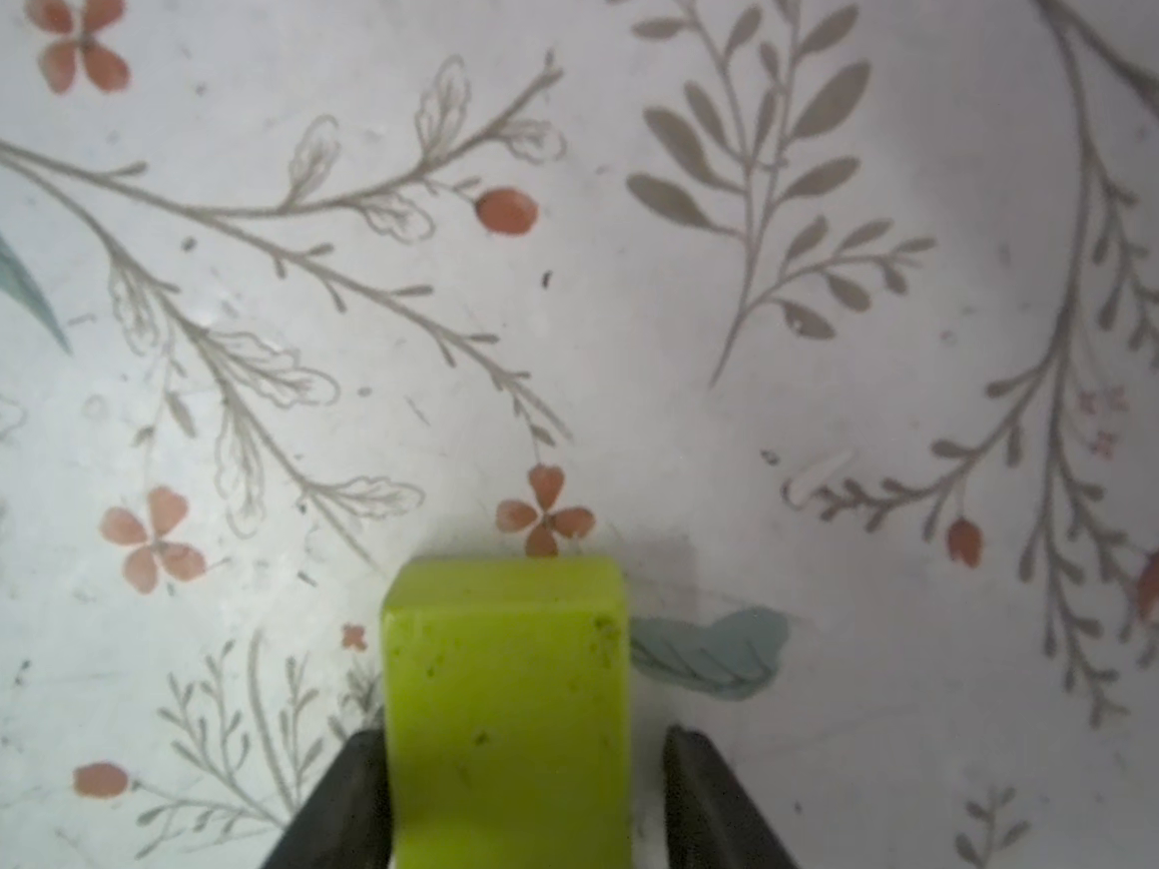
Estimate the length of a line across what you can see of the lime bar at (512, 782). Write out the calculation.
True size ≈ 2.9 cm
Edge pixels: (391, 785), (629, 781)
Size in pixels = √((629 - 391)² + (785 - 781)²) = 238 px
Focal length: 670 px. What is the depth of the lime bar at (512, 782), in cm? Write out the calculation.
Distance = focal length × true size / size in pixels = 670 × 2.9 / 238 = 8.2 cm
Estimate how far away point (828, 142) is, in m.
0.086
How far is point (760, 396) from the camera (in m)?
0.090
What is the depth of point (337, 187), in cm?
8.8
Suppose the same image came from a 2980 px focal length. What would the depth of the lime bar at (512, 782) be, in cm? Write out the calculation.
Distance = focal length × true size / size in pixels = 2980 × 2.9 / 238 = 36.3 cm
